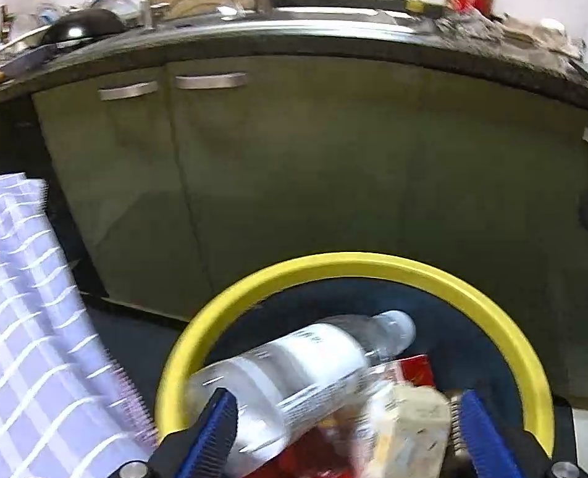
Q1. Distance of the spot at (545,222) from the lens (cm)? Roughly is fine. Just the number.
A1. 50

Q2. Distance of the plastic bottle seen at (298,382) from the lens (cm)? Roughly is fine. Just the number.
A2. 18

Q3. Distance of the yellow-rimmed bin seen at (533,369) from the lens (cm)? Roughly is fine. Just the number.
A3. 19

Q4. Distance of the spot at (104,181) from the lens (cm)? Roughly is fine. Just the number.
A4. 77

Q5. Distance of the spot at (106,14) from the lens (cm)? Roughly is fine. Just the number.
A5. 88

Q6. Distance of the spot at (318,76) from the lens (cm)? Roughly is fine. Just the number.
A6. 50

